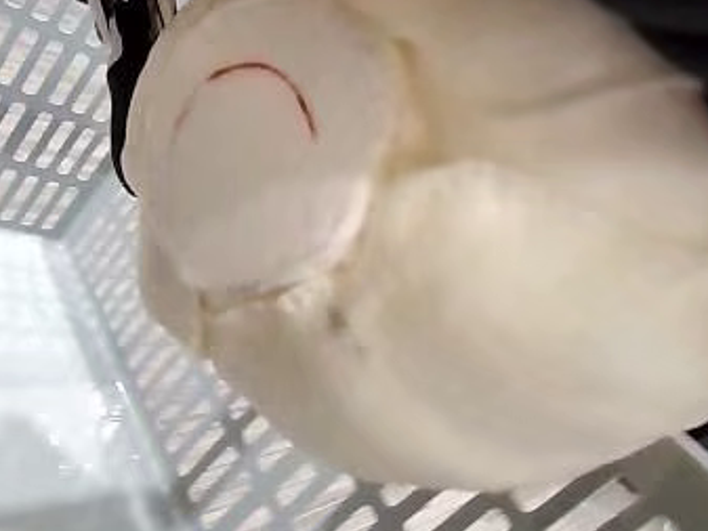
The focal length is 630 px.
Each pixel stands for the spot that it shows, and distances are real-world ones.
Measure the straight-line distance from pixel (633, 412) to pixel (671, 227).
2.5 centimeters

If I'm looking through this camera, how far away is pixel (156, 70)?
9.0 centimeters

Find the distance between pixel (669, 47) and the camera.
6.2 centimeters

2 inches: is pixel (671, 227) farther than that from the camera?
yep

